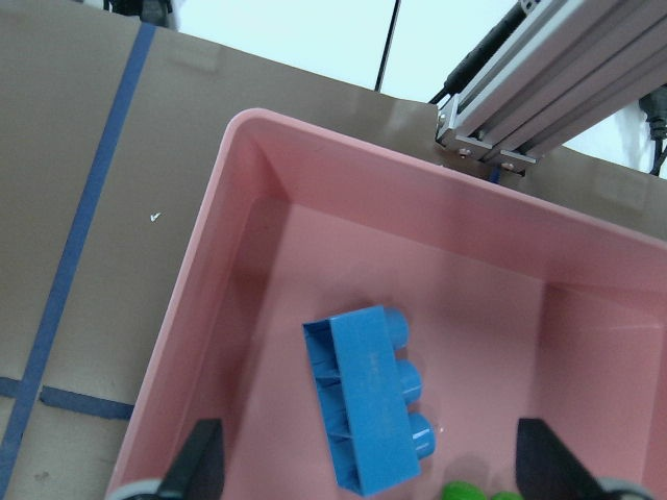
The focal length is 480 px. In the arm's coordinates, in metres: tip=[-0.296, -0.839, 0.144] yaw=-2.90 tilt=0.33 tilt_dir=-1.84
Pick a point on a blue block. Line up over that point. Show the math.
Blue block: pixel (370, 406)
Where the gripper would land: (324, 387)
Offset right in the picture ≈ 0.023 m
Offset up in the picture ≈ -0.010 m
Picture right, in the arm's axes = (cos(yaw), sin(yaw)) = (cos(-2.90), sin(-2.90)) = (-0.971, -0.239)
Picture up, in the arm's axes = (-sin(yaw), cos(yaw)) = (0.239, -0.971)
Move = offset right * picture right + offset up * picture up = 0.023 * (-0.971, -0.239) + (-0.010) * (0.239, -0.971) = (-0.025, 0.004) m
Target = tip + move = (-0.296, -0.839) + (-0.025, 0.004) = (-0.321, -0.835) m
Length of the move = sqrt((-0.025)^2 + 0.004^2) = 0.025 m
Lined up before moving (within 0.02 m)? 0.025 >= 0.02, so no
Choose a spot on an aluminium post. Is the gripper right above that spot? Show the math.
Aluminium post: pixel (542, 84)
Where the gripper would land: (324, 387)
Offset right in the picture ≈ 0.103 m
Offset up in the picture ≈ 0.153 m
Picture right, in the arm's axes = (cos(yaw), sin(yaw)) = (cos(-2.90), sin(-2.90)) = (-0.971, -0.239)
Picture up, in the arm's axes = (-sin(yaw), cos(yaw)) = (0.239, -0.971)
Move = offset right * picture right + offset up * picture up = 0.103 * (-0.971, -0.239) + 0.153 * (0.239, -0.971) = (-0.063, -0.173) m
Target = tip + move = (-0.296, -0.839) + (-0.063, -0.173) = (-0.359, -1.012) m
Length of the move = sqrt((-0.063)^2 + (-0.173)^2) = 0.184 m
Lined up (within 0.02 m)? 0.184 >= 0.02, so no
